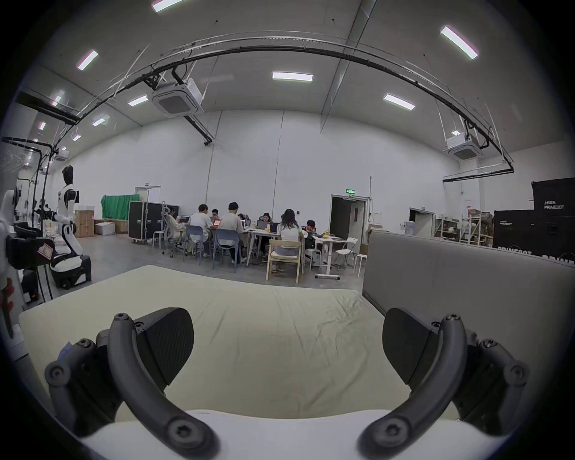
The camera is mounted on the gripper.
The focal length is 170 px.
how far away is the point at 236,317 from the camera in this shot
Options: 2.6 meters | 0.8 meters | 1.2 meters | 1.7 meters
0.8 meters
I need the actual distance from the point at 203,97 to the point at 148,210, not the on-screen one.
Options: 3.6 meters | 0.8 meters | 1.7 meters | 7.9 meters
3.6 meters
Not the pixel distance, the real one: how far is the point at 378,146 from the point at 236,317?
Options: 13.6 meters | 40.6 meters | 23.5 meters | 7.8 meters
7.8 meters
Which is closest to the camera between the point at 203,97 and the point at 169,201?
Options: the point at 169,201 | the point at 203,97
the point at 203,97
